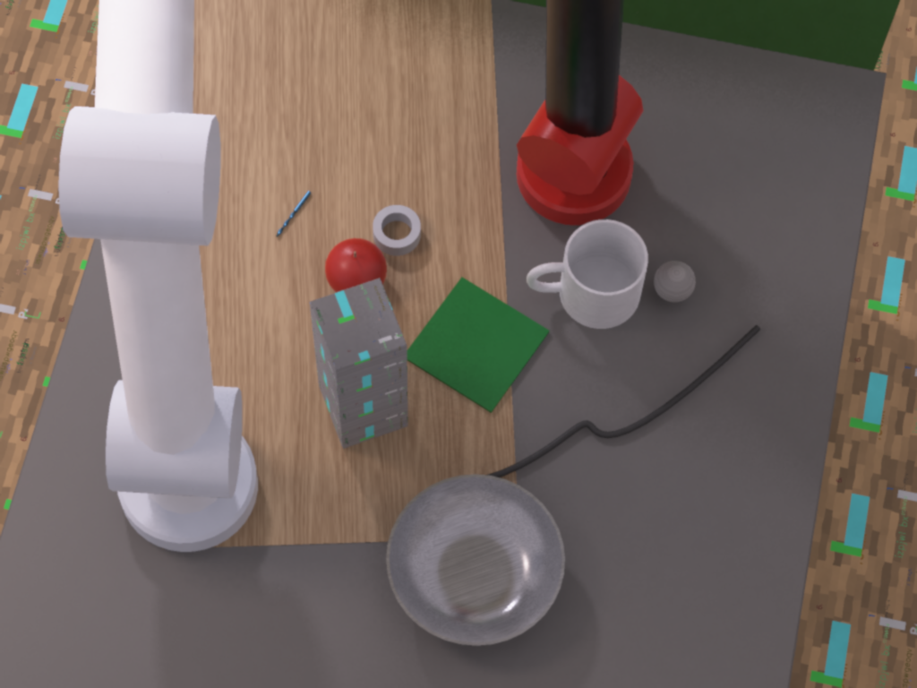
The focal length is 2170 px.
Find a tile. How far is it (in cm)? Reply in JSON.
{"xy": [476, 344], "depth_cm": 222.5}
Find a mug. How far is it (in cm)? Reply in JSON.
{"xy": [598, 274], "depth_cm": 226.0}
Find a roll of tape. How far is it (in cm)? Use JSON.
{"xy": [399, 216], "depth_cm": 227.5}
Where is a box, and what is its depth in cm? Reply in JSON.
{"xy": [361, 362], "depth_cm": 200.0}
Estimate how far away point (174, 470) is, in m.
1.997
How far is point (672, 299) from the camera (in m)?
2.230
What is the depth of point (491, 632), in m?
2.087
